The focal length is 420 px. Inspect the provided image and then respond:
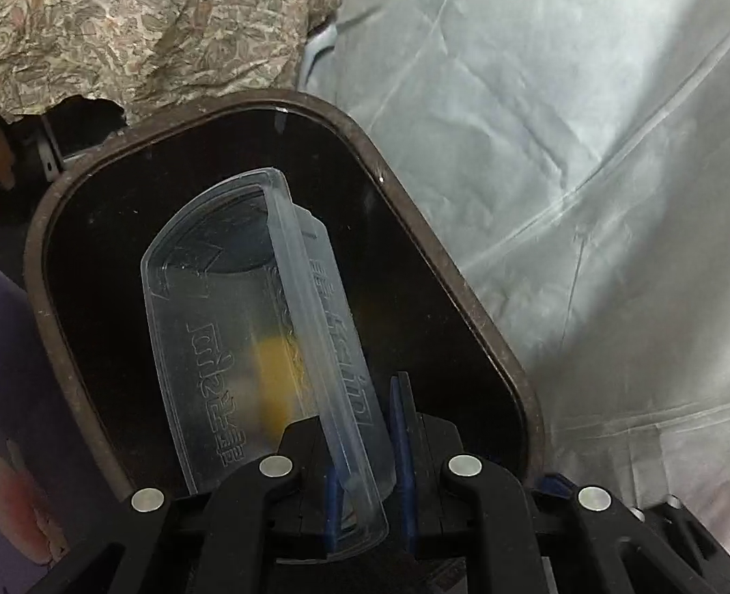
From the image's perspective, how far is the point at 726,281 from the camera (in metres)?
0.15

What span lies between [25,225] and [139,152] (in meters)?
0.70

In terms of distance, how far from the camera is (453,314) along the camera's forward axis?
9.21 inches

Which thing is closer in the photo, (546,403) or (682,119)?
(682,119)

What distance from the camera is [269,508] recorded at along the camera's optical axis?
0.228ft

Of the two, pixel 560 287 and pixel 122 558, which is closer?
pixel 122 558

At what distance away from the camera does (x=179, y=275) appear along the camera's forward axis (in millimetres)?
142

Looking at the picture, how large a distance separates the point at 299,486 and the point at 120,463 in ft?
0.44

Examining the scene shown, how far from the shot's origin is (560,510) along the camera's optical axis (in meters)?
0.07

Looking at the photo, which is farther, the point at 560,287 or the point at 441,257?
the point at 560,287

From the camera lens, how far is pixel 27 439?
0.19 meters

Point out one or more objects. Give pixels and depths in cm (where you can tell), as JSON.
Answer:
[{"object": "clear plastic container", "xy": [261, 341]}, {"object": "dark brown bin", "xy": [50, 259], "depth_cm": 17.8}]

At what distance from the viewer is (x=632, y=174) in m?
0.21

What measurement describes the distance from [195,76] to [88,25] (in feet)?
0.65

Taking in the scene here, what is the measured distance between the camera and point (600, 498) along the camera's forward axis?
0.205ft

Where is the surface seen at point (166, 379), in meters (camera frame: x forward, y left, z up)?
(0.128, 0.066, -0.028)

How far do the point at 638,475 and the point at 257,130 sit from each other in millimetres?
333

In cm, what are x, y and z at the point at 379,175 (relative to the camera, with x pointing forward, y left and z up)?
(23.7, -0.8, 7.1)
